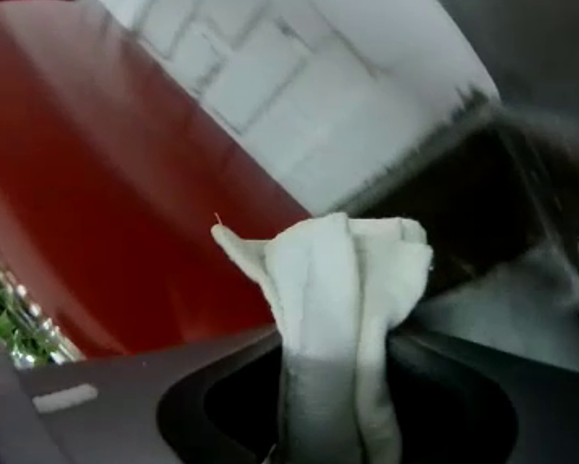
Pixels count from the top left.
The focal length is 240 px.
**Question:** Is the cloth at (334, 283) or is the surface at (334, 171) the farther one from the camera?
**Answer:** Looks like the surface at (334, 171).

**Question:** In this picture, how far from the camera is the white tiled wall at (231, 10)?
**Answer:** 19.7 centimetres from the camera.

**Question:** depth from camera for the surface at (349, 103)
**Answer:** 21.2 centimetres from the camera.

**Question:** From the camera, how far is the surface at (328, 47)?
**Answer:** 18.9 centimetres, roughly.

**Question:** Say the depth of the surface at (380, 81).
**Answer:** Its depth is about 18.9 centimetres.

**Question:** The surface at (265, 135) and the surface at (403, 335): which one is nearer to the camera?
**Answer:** The surface at (403, 335), it seems.

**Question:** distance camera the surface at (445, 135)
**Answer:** 18.8 centimetres or so.

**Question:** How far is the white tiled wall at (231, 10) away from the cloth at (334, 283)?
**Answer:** My estimate is 28.0 centimetres.

